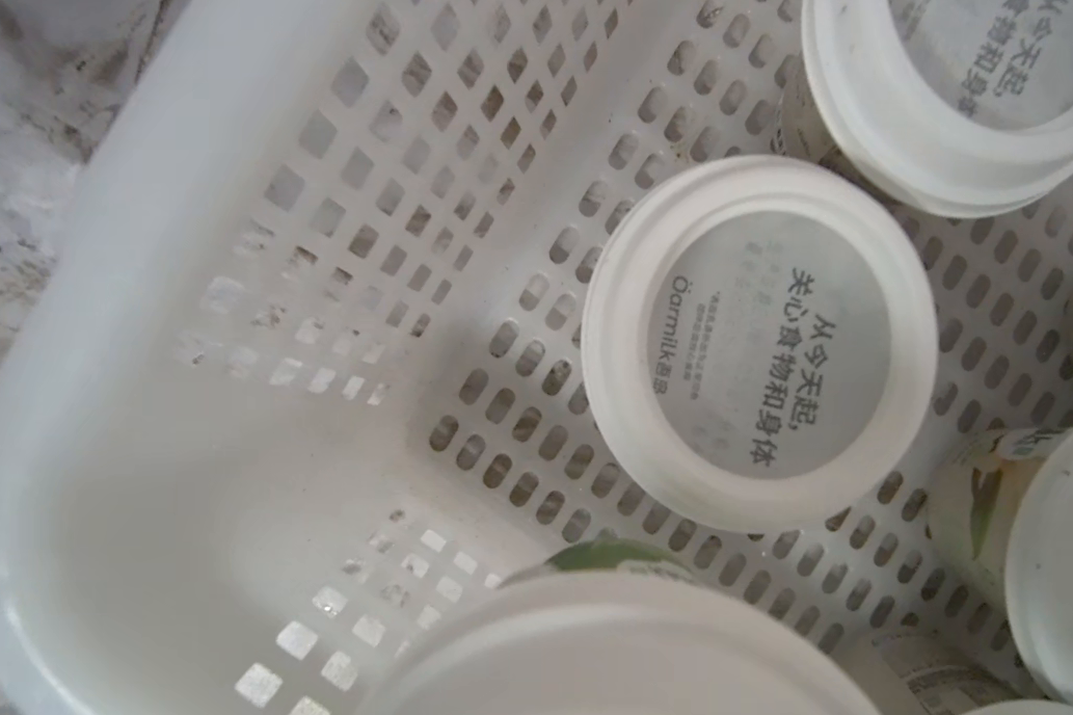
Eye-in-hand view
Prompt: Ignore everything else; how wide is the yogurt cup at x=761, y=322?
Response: Roughly 6.8 centimeters

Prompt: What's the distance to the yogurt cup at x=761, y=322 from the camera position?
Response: Roughly 13.5 centimeters

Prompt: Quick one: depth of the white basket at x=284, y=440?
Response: Roughly 15.5 centimeters

